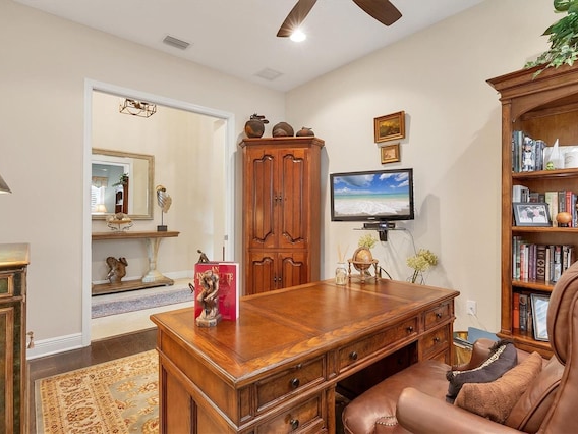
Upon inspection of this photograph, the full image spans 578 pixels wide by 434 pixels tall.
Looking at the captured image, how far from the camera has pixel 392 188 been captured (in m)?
3.08

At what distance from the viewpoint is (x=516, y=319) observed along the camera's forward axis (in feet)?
7.40

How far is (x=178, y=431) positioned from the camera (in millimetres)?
1327

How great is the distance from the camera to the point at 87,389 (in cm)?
222

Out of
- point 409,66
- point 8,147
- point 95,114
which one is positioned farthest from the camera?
point 95,114

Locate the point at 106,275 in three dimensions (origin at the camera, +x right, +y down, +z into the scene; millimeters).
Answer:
(-3160, 1010, 5416)

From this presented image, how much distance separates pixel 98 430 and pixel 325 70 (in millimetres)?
3958

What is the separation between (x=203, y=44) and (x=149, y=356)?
306 cm

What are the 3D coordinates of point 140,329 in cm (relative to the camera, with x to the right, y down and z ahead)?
(-164, 124, 346)

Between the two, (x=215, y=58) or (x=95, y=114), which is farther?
(x=95, y=114)

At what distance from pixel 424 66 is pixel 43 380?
4148 millimetres

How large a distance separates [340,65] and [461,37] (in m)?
1.33

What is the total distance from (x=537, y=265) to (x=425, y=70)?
6.37 ft

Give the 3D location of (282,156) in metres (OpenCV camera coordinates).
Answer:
(-0.08, -0.72, 3.75)

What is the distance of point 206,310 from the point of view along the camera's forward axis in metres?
1.35

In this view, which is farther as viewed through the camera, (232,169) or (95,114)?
(95,114)

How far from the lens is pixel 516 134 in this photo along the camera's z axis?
2218 mm

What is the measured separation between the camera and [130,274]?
18.6 feet

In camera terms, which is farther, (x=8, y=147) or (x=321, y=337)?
(x=8, y=147)

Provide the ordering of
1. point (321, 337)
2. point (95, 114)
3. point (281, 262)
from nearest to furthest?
point (321, 337) → point (281, 262) → point (95, 114)

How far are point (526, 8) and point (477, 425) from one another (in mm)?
2922

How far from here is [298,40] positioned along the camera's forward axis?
3.15 meters

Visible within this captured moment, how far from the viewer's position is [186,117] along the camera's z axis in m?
6.33
